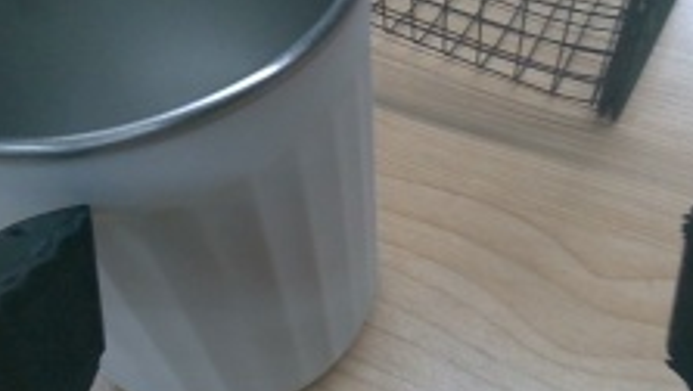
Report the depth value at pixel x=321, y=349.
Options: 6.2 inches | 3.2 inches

6.2 inches

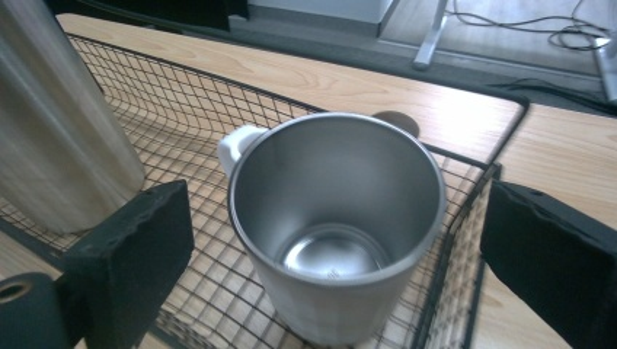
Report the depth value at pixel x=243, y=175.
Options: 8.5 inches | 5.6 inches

5.6 inches

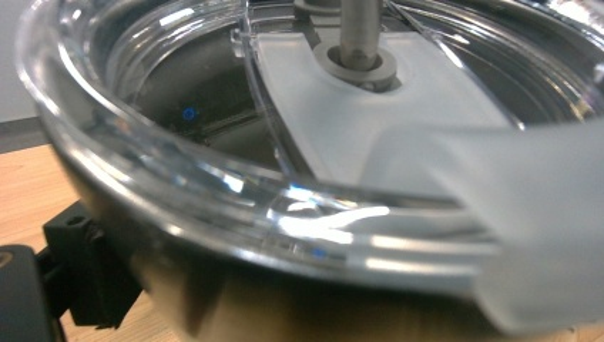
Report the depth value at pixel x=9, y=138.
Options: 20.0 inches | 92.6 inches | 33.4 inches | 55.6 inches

55.6 inches

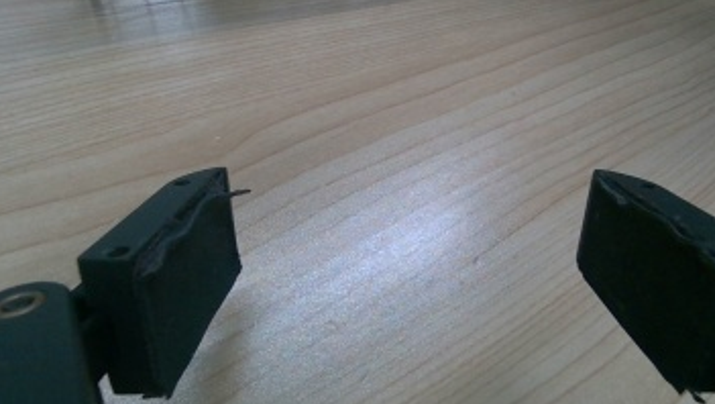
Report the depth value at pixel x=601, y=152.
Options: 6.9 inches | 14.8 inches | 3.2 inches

6.9 inches

